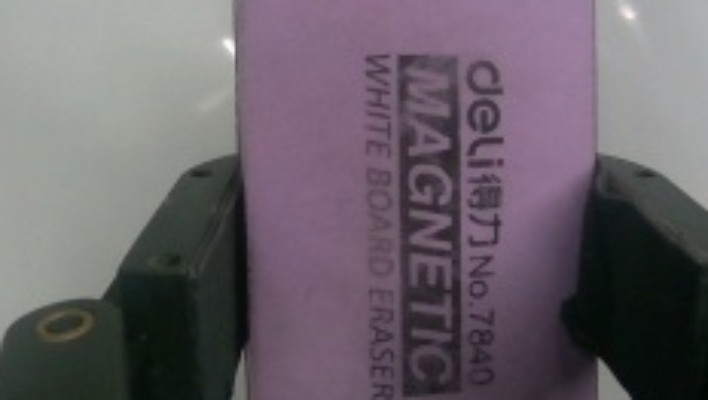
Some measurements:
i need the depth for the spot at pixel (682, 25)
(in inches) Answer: Somewhere near 8.3 in.
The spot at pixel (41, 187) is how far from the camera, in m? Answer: About 0.197 m from the camera.
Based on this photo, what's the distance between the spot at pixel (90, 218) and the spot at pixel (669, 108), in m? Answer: Roughly 0.184 m.
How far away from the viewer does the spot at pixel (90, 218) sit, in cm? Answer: The camera is 19.8 cm from the spot at pixel (90, 218).
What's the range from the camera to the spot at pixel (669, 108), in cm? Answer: It's about 21.1 cm away.
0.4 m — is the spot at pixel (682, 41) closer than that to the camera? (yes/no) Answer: Yes.
